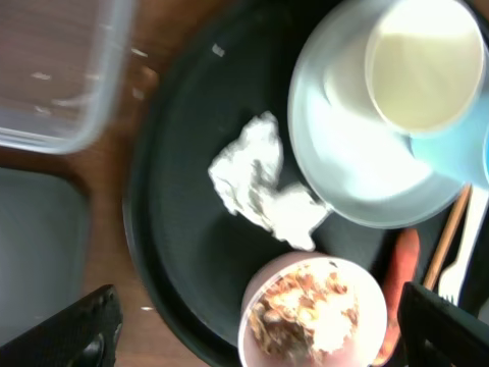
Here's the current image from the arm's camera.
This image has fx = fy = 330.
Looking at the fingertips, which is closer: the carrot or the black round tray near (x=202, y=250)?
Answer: The black round tray.
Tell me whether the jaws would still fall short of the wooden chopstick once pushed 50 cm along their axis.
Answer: No.
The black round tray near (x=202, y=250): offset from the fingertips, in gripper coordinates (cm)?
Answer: 5 cm to the left; 9 cm down; 15 cm forward.
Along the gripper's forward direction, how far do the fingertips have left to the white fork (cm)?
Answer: 18 cm.
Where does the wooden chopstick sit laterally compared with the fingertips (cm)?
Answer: 19 cm to the right.
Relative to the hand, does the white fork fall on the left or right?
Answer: Right.
